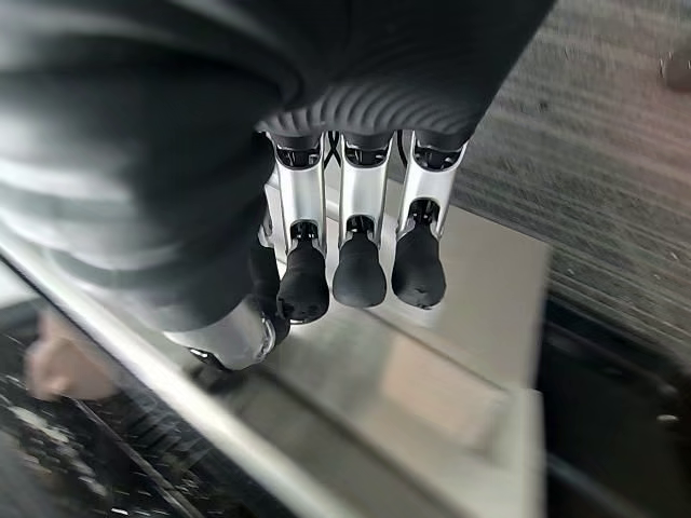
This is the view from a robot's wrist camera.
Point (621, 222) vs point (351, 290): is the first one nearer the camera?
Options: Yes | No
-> No
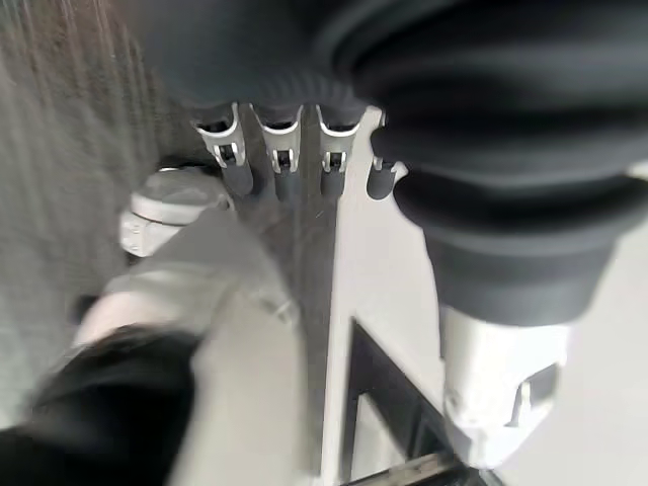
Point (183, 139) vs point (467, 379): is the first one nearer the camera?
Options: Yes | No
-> No
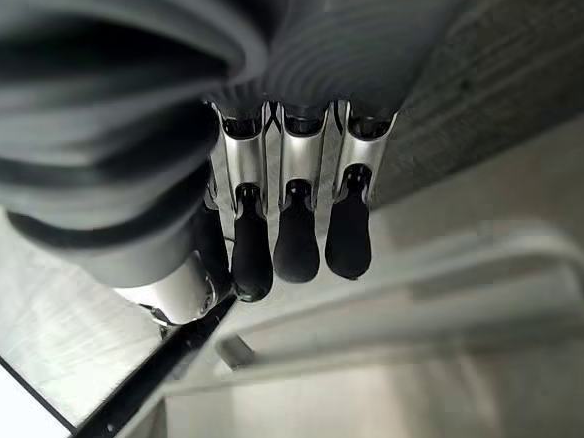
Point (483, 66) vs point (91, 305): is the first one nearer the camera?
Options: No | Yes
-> Yes
